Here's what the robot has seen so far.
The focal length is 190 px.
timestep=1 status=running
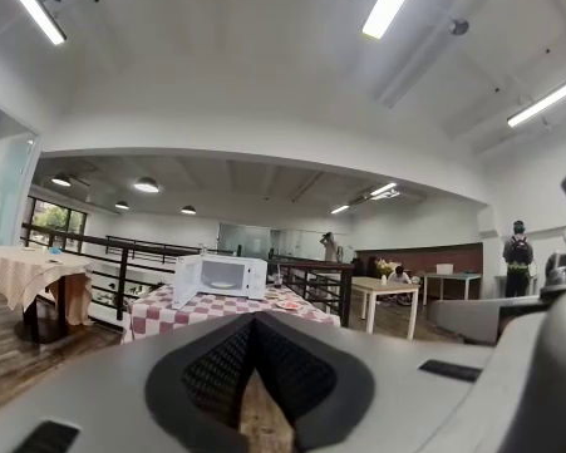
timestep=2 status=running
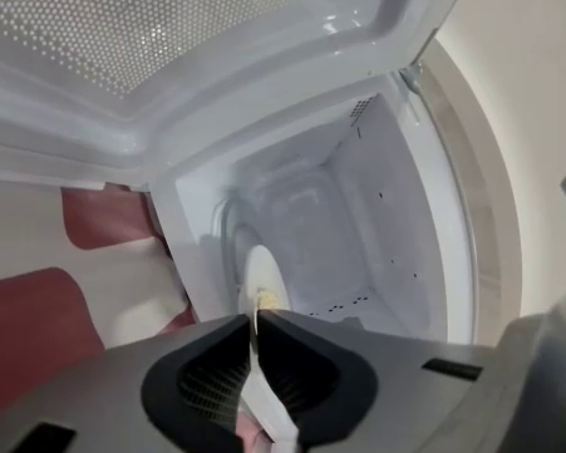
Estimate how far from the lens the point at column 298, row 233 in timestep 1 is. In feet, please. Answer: 17
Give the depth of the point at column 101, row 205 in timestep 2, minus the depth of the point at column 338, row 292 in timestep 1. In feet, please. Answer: -7
